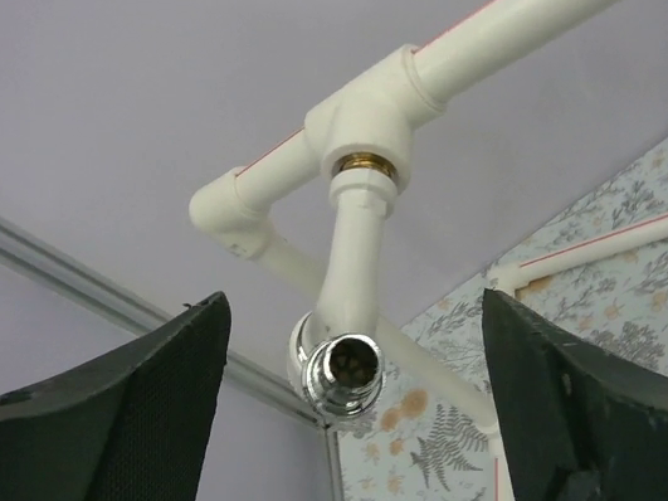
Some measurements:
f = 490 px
estimated depth of pixel (79, 232) (inches) = 22
depth to pixel (279, 39) (inches) = 19
pixel (29, 398) depth (inches) = 3
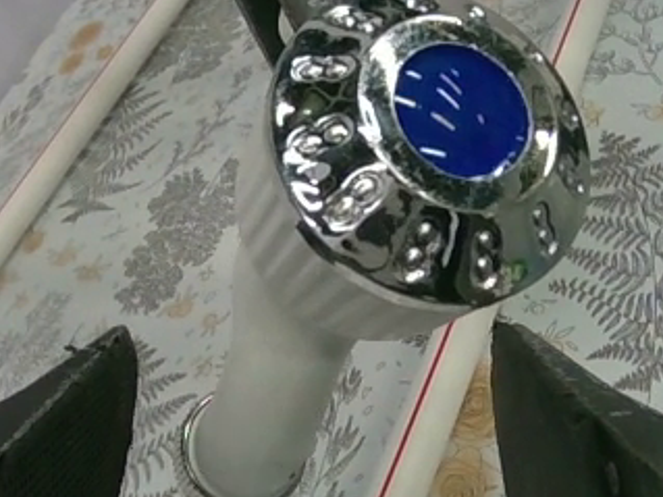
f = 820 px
estimated depth of pixel (283, 263) (inches) = 4
depth to pixel (466, 358) (inches) = 15
pixel (65, 460) depth (inches) = 4
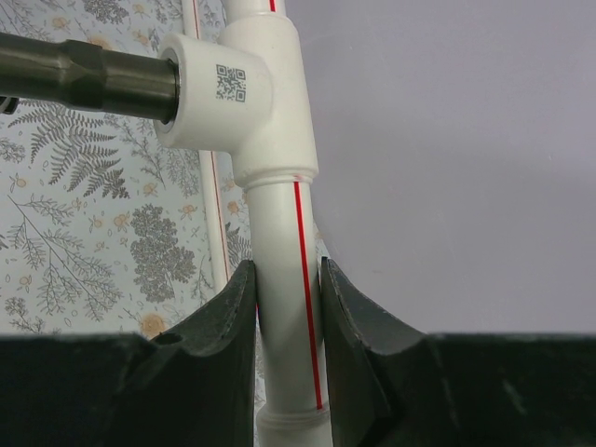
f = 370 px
estimated depth of pixel (555, 46) (inches) = 15
depth to pixel (223, 138) (inches) = 5
pixel (36, 155) depth (inches) = 16
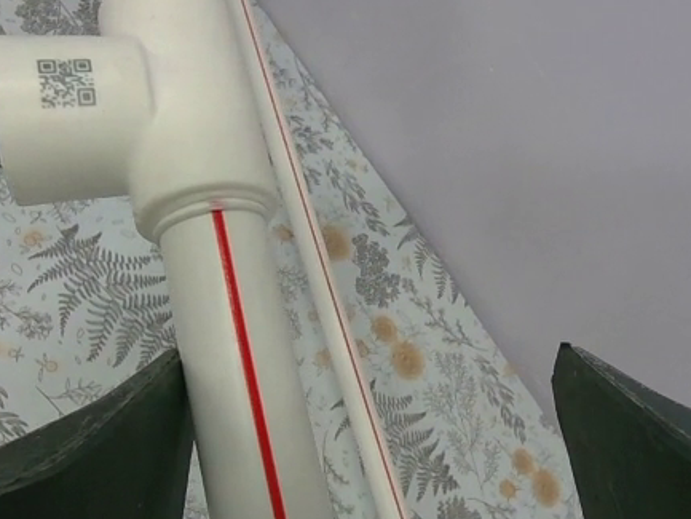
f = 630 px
estimated depth of pixel (454, 449) (inches) = 25
depth to pixel (289, 261) (inches) = 25
pixel (176, 238) depth (inches) = 5
